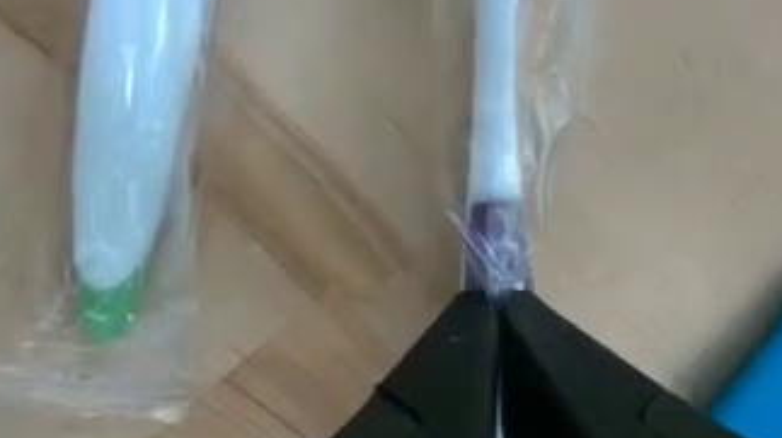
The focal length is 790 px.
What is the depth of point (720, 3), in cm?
10.8
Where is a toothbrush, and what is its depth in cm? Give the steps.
Position in the image: (141, 59)
Edge pixels: (85, 42), (200, 61)
Apparent span = sqrt((200 - 85)**2 + (61 - 42)**2) = 117 px
Actual span ~ 1.4 cm
Distance from the camera = focal length * actual span / apparent span = 790 * 1.4 / 117 = 9.5 cm
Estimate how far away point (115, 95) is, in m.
0.101
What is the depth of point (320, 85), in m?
0.107
